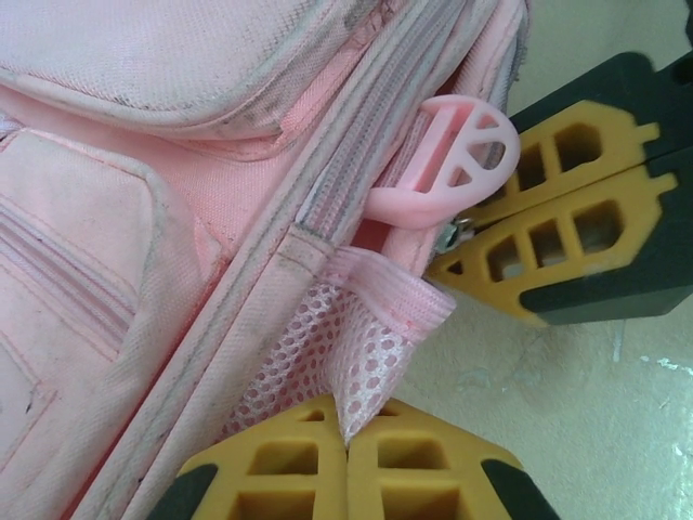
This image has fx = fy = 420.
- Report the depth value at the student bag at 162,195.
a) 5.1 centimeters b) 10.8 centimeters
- b
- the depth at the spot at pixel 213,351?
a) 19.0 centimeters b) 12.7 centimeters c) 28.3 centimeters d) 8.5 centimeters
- d
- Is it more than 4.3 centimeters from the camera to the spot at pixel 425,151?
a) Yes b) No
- a
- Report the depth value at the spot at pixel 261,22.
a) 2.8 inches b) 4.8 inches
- b
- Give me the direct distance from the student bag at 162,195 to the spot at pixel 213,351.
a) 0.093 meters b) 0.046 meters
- b
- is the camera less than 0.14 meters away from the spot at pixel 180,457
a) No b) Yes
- b
